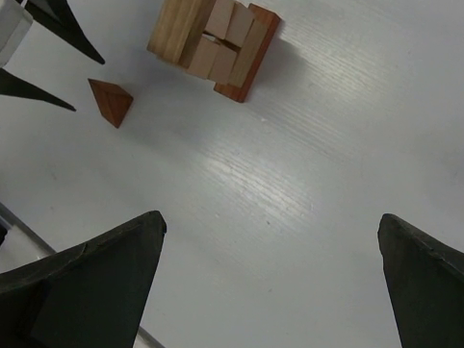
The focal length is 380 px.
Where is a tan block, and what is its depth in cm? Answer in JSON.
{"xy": [189, 5], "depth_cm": 25.6}
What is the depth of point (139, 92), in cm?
42.0
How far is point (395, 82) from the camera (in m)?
0.327
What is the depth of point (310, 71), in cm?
35.2
